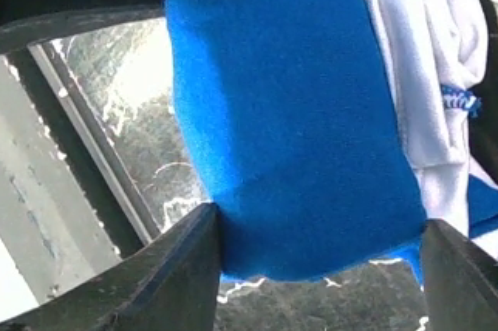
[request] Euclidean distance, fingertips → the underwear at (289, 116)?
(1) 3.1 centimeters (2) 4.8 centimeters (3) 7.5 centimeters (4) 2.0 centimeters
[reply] (1)
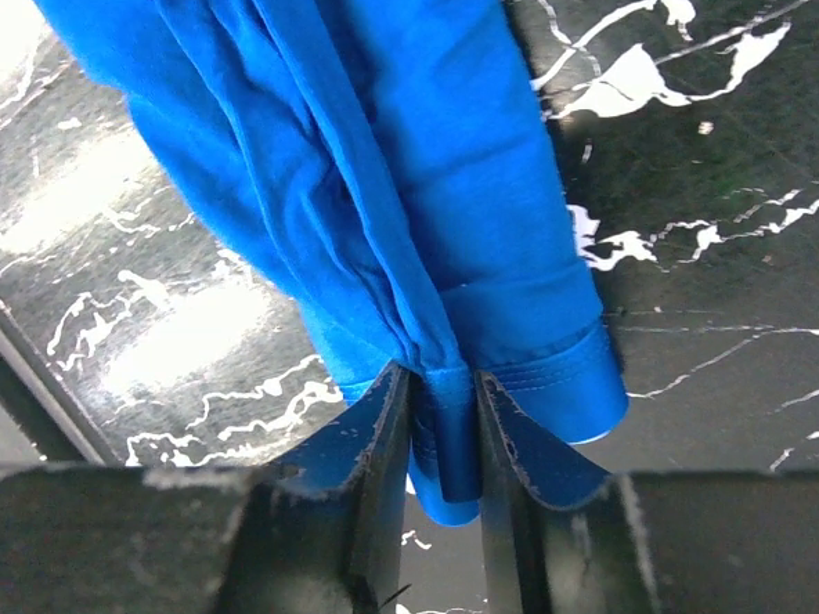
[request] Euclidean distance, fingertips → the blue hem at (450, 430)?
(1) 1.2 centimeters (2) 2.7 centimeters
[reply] (2)
